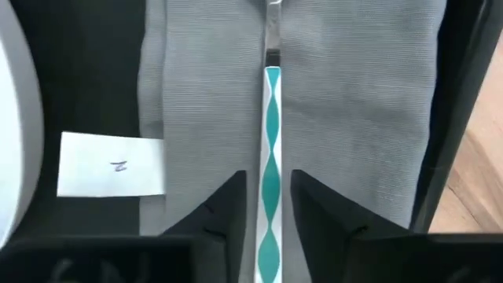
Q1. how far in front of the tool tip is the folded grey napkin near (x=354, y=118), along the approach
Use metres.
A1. 0.015 metres.

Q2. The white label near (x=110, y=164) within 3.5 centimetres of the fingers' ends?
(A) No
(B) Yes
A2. A

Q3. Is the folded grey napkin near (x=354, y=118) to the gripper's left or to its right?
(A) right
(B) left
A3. A

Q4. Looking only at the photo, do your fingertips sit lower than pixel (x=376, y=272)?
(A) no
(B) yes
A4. A

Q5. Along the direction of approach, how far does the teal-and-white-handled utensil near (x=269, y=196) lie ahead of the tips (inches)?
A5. 0.2 inches.

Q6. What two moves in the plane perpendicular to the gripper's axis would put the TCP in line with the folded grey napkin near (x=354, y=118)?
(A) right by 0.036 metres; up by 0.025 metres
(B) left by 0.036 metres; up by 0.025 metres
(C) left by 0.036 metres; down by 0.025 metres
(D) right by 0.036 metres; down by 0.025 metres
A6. A

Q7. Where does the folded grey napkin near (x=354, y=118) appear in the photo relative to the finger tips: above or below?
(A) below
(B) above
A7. B

